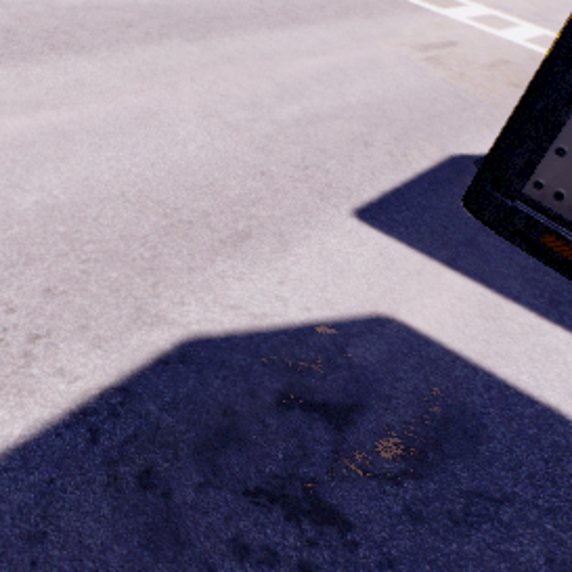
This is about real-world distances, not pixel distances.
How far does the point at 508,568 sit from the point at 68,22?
25.8 ft

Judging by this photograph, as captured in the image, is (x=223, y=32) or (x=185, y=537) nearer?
(x=185, y=537)

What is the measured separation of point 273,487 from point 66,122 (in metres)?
4.16

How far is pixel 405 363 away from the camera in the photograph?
4.50 metres

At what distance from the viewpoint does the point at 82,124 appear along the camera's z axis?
6.10m

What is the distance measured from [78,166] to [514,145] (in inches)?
164

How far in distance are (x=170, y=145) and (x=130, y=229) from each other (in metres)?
1.59

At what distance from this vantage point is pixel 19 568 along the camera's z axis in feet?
8.86

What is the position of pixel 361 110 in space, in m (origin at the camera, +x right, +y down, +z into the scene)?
(0.92, -2.20, 8.42)

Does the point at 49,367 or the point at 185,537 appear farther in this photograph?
the point at 49,367

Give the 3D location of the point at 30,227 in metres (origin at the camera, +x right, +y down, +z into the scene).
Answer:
(-1.80, -0.41, 4.61)

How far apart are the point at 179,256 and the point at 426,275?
2039mm

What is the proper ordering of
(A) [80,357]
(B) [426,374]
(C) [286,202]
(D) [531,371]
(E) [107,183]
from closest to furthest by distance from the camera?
(A) [80,357], (B) [426,374], (D) [531,371], (E) [107,183], (C) [286,202]

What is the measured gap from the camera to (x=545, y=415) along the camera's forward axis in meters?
4.45

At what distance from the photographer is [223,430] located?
11.8ft

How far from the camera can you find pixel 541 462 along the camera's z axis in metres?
4.08

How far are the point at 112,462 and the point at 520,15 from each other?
17.7 metres

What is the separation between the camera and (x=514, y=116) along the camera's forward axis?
2.16 m

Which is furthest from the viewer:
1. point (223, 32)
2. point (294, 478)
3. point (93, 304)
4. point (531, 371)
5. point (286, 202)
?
point (223, 32)

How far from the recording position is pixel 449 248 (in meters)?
6.01

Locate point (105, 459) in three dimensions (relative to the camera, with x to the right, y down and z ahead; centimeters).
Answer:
(-89, 85, 324)

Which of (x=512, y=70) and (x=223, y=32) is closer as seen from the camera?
(x=223, y=32)

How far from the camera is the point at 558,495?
12.8 feet
